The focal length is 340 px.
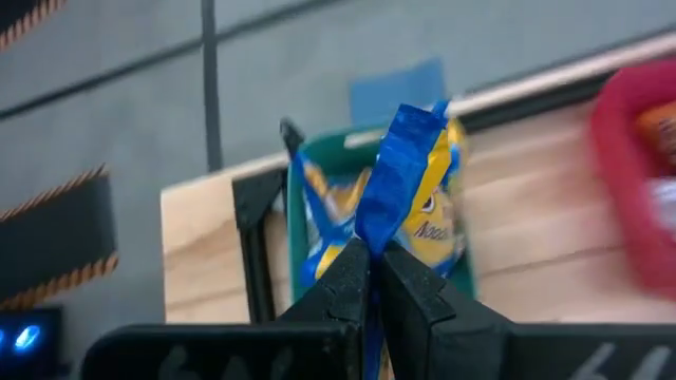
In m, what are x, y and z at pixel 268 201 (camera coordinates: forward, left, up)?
(0.363, 0.076, -0.008)

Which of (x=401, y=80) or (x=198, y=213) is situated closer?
(x=198, y=213)

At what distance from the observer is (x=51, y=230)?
1586 mm

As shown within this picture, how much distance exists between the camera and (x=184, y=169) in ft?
4.880

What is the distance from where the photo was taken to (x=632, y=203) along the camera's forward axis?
0.848 ft

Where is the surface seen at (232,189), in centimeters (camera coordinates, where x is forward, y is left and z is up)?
(38.1, 12.0, 0.4)

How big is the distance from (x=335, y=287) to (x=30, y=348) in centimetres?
177.0

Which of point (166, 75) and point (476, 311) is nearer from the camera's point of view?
point (476, 311)

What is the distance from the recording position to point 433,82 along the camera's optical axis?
1.273m

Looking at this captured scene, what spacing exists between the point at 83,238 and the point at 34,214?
14.59 inches

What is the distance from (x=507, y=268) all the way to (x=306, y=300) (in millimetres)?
304

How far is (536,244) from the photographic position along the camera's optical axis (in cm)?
31.7

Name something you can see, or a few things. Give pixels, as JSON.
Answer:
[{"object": "yellow-and-blue Maruchan packet", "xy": [415, 181]}]

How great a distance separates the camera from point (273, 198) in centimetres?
36.4

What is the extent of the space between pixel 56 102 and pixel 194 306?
2.125 metres

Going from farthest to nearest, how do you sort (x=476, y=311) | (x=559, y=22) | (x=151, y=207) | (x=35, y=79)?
(x=35, y=79) > (x=151, y=207) > (x=559, y=22) > (x=476, y=311)

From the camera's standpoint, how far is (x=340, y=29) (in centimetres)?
150.1

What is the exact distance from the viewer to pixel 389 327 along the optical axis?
0.085 m
